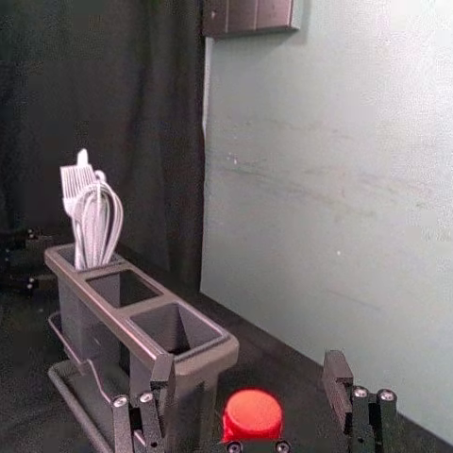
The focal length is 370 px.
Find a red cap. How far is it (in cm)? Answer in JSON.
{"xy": [251, 414], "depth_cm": 19.1}
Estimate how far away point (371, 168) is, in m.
0.696
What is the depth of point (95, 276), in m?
0.336
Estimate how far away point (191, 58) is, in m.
0.924
